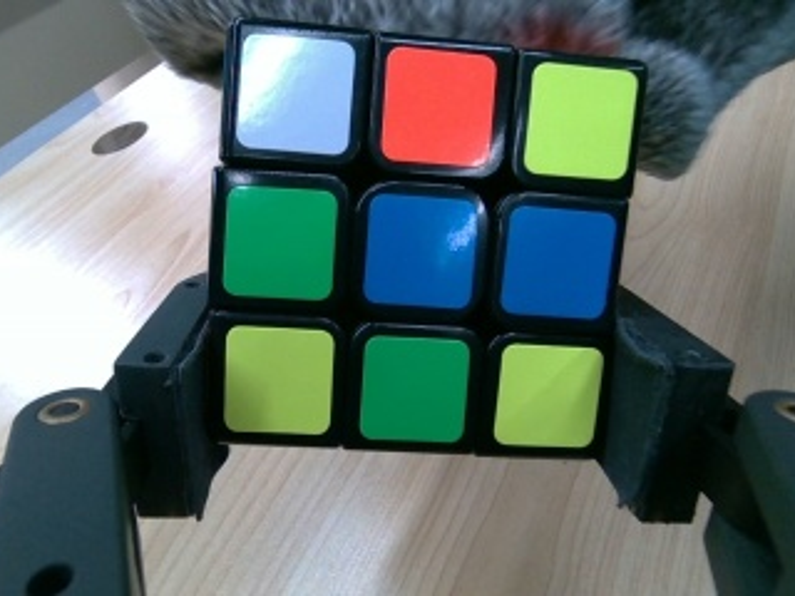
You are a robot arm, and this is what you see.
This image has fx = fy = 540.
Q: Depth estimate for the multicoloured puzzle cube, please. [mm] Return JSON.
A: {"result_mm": 82}
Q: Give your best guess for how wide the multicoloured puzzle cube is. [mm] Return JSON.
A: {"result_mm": 63}
